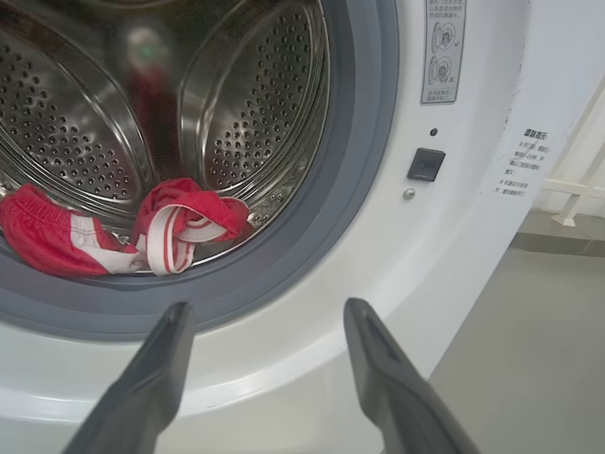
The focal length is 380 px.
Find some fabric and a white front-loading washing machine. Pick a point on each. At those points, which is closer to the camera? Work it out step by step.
Fabric: at (60, 239), depth ≈ 30.6 cm
White front-loading washing machine: at (360, 99), depth ≈ 22.8 cm
Comparison: 22.8 < 30.6
Closer: white front-loading washing machine
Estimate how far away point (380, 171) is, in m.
0.26
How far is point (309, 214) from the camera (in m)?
0.28
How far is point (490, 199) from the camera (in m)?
0.27
